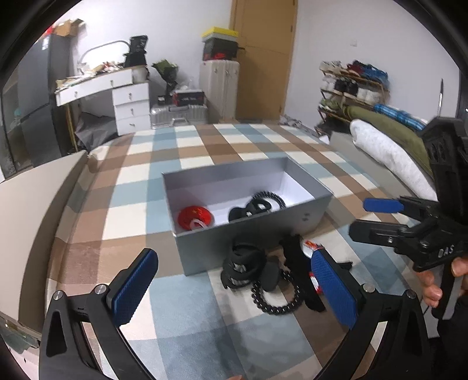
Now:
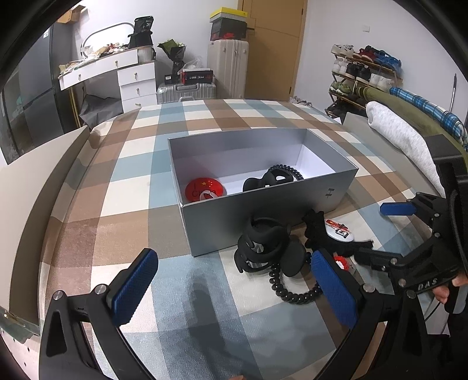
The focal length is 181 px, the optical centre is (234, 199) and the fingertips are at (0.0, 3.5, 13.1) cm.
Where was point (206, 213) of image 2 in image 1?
[196, 239]
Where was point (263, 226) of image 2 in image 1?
[243, 250]
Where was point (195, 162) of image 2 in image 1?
[186, 192]
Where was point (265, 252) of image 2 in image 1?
[246, 272]
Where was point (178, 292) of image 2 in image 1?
[173, 305]
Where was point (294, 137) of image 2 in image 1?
[276, 166]
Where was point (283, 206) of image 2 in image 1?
[262, 232]
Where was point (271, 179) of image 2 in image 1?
[252, 209]
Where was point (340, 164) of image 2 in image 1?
[317, 190]
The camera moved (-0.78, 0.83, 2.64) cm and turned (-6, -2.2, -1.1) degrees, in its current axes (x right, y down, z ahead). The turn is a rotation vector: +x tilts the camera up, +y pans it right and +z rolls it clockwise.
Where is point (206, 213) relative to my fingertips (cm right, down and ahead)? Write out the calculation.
Match in image 1: (196, 239)
Lens distortion: small
Without the rotation = (196, 239) rotated by (6, 2.2, 1.1) degrees = (203, 219)
Disparity in y = 219 - 213 = 6 px, too small to triangulate
Estimated depth: about 11.7 cm
Right of the camera = (x - centre x) * depth / focal length = (206 - 234) * 11.7 / 181 = -1.8 cm
Down from the camera = (y - centre y) * depth / focal length = (213 - 199) * 11.7 / 181 = 0.9 cm
Offset = (right, down, depth) - fingertips = (-1.8, 0.9, 11.7) - (0.0, 3.5, 13.1) = (-1.8, -2.6, -1.4) cm
Between the fingers? no
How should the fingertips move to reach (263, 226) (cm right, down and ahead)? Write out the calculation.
Match in image 1: (243, 250)
Lens distortion: small
Without the rotation = (243, 250) rotated by (6, 2.2, 1.1) degrees = (249, 230)
Disparity in x = 249 - 263 = -14 px
Pixels from centre = 249 - 234 = 15 px
Depth = (focal length * move right - pixels from centre * move ahead) / disparity = (181 * (-0.78) - 15 * 2.64) / (-14) = (-141.18 - 39.6) / (-14) = -180.78 / (-14) = 12.9 cm
Right of the camera = (x - centre x) * depth / focal length = (263 - 234) * 12.9 / 181 = 2.1 cm
Down from the camera = (y - centre y) * depth / focal length = (226 - 199) * 12.9 / 181 = 1.9 cm
Offset = (right, down, depth) - fingertips = (2.1, 1.9, 12.9) - (0.0, 3.5, 13.1) = (2.1, -1.6, -0.2) cm
Between the fingers? maybe
